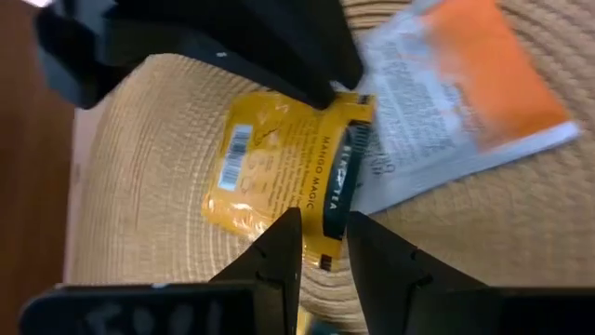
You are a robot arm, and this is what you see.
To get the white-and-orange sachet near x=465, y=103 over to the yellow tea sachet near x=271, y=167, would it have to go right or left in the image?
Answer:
left
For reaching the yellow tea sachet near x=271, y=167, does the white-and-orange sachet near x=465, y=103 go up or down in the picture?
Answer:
down
